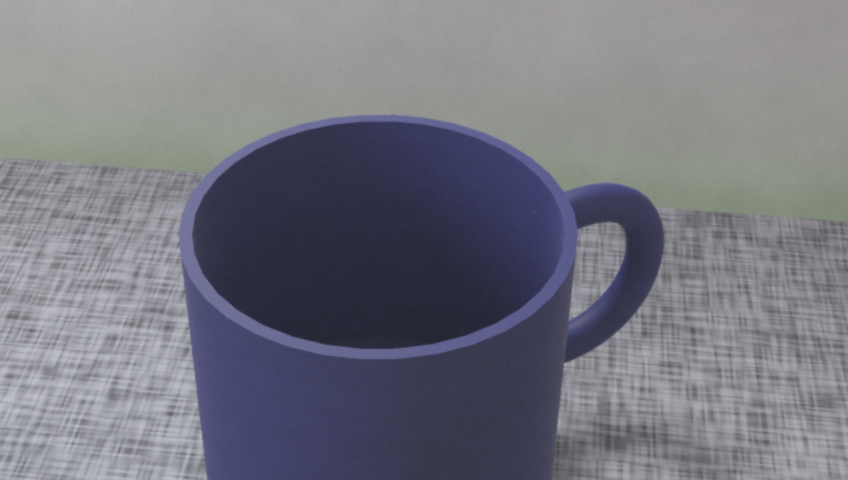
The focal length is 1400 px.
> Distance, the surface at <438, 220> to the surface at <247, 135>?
~6.2 inches
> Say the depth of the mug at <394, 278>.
I'd say 15.1 inches.
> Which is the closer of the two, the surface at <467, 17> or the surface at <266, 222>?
The surface at <266, 222> is in front.
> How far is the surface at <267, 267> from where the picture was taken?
It's roughly 14.4 inches from the lens.
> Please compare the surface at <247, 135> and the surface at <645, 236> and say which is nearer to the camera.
The surface at <645, 236> is nearer.
